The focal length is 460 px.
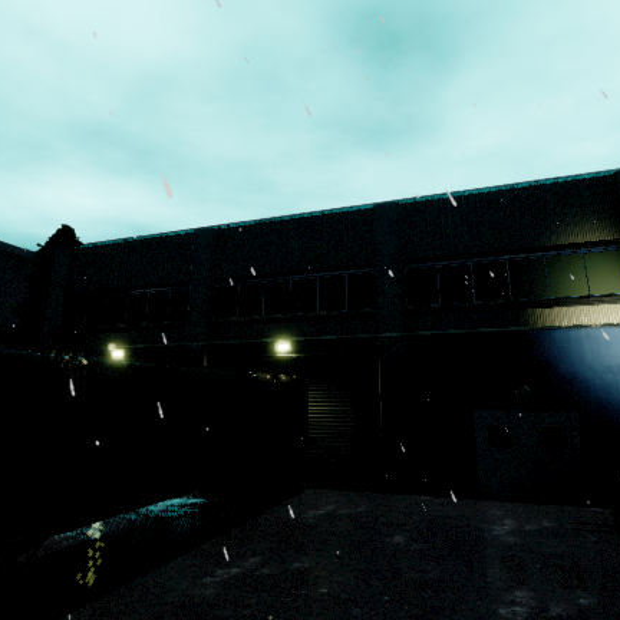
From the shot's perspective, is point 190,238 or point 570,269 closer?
point 570,269

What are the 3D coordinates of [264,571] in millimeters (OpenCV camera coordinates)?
(-804, 4600, 8558)

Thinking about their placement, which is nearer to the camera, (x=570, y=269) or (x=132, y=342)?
(x=570, y=269)

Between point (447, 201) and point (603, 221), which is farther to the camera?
point (447, 201)

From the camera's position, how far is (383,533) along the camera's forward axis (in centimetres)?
1092

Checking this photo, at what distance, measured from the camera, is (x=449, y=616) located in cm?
683

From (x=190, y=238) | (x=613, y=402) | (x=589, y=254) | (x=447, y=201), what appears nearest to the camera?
(x=613, y=402)

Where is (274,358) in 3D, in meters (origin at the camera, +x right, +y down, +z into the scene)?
(-1.39, 1.80, 18.22)

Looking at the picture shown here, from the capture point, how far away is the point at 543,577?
8238 mm

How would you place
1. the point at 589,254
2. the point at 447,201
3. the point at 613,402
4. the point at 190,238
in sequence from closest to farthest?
the point at 613,402 → the point at 589,254 → the point at 447,201 → the point at 190,238

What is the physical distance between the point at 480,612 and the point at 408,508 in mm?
6420

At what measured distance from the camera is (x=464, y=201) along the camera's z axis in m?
16.3

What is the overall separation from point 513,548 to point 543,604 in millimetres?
2714

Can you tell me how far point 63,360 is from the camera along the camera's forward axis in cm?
706

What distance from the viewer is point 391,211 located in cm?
1694

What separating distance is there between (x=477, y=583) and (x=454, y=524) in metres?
3.75

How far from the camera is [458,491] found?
14.8 metres

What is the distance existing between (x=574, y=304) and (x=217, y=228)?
1394cm

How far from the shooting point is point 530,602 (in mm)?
7283

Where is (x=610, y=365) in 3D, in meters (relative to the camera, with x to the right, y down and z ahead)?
(9.06, 1.60, 13.91)

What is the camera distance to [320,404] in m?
17.2

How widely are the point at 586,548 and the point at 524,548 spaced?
1264 millimetres

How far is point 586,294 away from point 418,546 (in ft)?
31.6
